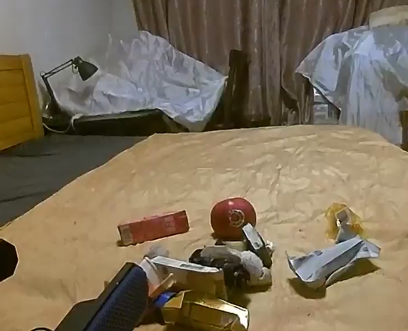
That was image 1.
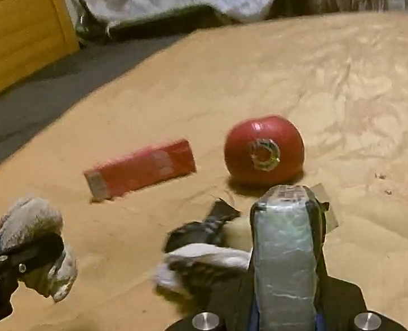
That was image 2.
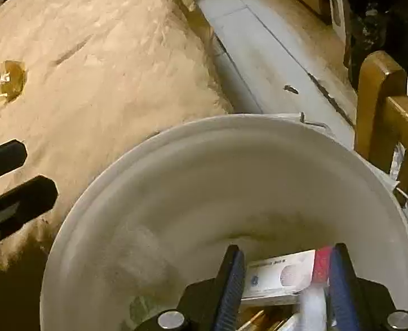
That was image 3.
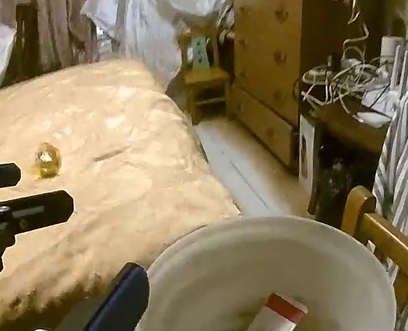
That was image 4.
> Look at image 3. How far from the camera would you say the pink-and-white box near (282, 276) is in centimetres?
The camera is 32.8 cm from the pink-and-white box near (282, 276).
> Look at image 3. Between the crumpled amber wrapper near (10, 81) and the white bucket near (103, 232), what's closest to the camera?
Looks like the white bucket.
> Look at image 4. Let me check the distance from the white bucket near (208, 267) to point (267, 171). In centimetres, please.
roughly 119.3 cm
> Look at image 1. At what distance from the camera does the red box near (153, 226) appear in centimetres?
About 60.4 cm from the camera.
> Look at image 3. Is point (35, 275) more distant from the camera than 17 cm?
Yes.
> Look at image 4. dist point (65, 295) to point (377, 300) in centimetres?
Close to 36.0 cm.
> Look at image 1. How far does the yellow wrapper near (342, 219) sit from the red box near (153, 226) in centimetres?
Estimated: 32.2 cm.
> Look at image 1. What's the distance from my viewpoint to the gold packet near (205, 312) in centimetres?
Somewhere near 36.8 cm.
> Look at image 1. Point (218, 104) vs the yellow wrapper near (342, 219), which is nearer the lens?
Pretty sure it's the yellow wrapper near (342, 219).
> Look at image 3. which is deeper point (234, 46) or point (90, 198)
Looks like point (234, 46).
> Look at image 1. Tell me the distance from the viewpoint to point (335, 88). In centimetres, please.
It's roughly 213.1 cm from the lens.
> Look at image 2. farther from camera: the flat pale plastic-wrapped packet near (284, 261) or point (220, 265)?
Point (220, 265), I'd say.
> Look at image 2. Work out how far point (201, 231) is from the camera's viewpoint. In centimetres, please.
Somewhere near 23.7 cm.
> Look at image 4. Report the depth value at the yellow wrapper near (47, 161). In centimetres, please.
I'd say 62.8 cm.
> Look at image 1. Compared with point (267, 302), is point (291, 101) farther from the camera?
Yes.
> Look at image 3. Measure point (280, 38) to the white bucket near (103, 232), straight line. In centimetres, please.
Close to 115.4 cm.
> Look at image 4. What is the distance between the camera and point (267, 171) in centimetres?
The depth is 155.7 cm.
